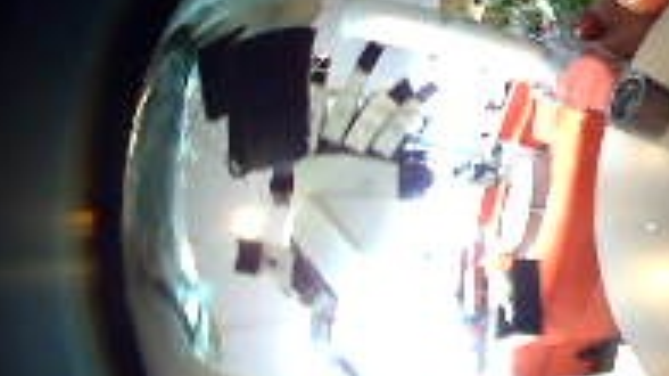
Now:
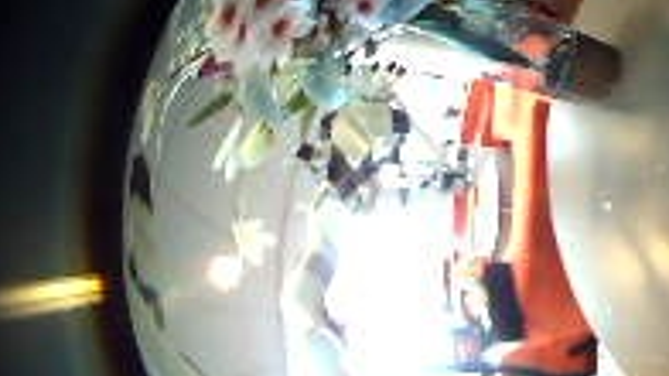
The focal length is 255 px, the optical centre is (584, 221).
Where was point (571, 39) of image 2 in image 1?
[639, 80]
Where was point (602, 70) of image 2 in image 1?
[661, 110]
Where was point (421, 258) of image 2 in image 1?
[440, 242]
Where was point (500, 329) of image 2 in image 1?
[519, 322]
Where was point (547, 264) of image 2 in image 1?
[575, 267]
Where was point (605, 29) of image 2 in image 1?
[665, 71]
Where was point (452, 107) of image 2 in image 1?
[492, 102]
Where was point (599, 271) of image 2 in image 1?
[635, 281]
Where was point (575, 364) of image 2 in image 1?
[582, 365]
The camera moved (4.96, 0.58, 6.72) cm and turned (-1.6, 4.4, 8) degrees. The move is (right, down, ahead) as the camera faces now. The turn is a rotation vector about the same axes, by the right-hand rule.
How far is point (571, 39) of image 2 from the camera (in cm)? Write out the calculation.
Same point in image 1: (639, 80)
Lens distortion: too large to triangulate
Depth by eye ≈ 32.5 cm
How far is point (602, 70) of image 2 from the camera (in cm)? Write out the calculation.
Same point in image 1: (661, 110)
Lens distortion: too large to triangulate
Depth by eye ≈ 36.1 cm
